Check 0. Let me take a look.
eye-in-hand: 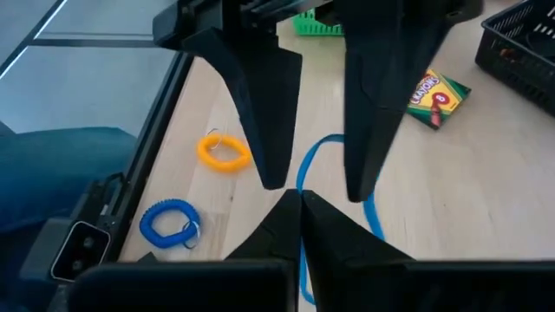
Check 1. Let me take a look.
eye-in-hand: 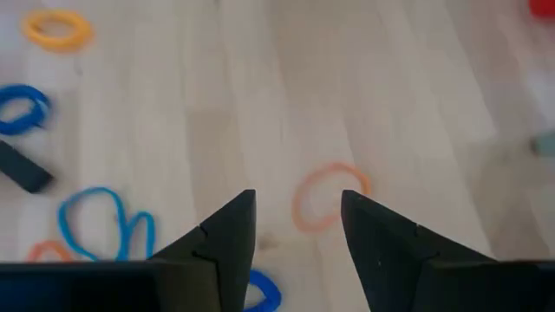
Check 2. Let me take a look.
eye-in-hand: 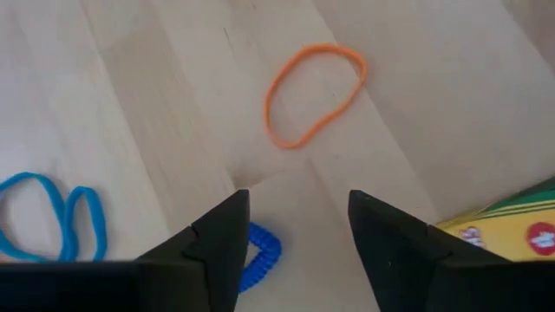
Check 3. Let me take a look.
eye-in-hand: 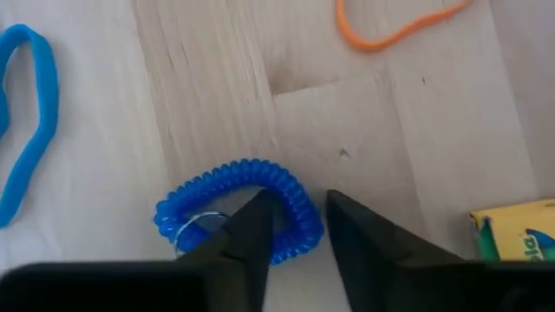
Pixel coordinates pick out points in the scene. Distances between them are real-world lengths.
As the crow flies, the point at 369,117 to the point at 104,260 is 4.4 inches.
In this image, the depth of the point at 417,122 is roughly 4.1 inches.
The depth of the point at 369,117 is 4.1 inches.
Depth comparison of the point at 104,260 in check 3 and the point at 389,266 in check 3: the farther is the point at 104,260 in check 3.
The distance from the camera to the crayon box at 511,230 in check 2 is 5.2 inches.
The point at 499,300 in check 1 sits 1.6 inches from the camera.
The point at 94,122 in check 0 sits 55.4 inches from the camera.
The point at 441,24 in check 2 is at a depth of 6.5 inches.
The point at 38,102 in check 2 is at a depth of 7.5 inches.
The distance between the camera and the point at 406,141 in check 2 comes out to 6.2 inches.
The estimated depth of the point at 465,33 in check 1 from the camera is 11.3 inches.
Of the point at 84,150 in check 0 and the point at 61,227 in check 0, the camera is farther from the point at 84,150 in check 0.
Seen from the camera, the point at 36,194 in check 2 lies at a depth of 7.1 inches.
